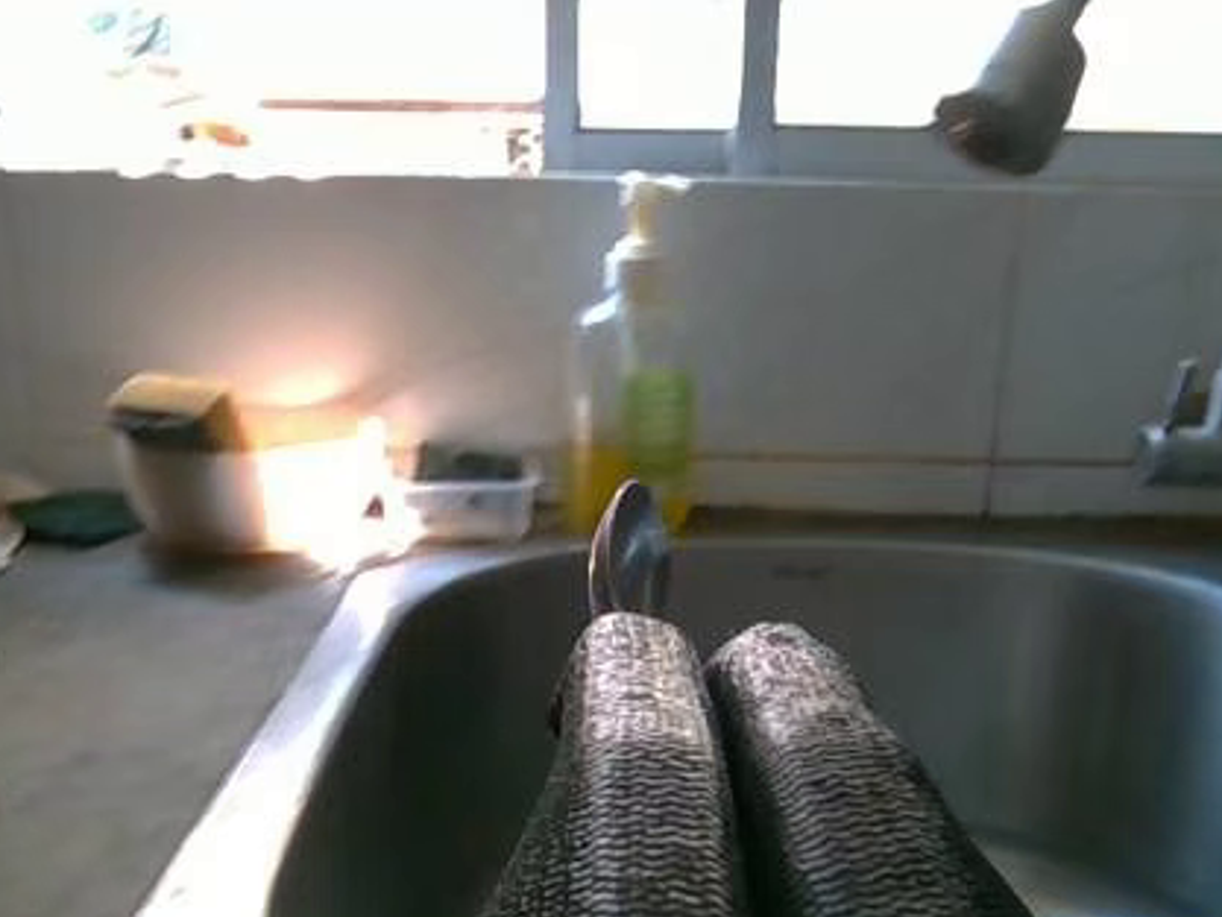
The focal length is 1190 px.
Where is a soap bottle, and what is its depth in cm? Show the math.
Pixel: (634, 391)
Endpoints: (576, 352), (681, 355)
Size in pixels = √((681 - 576)² + (355 - 352)²) = 105 px
Actual size ≈ 5.5 cm
Depth = focal length × actual size / size in pixels = 1190 × 5.5 / 105 = 62.3 cm
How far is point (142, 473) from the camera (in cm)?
58.4
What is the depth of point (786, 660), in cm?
9.2
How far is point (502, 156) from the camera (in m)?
0.733
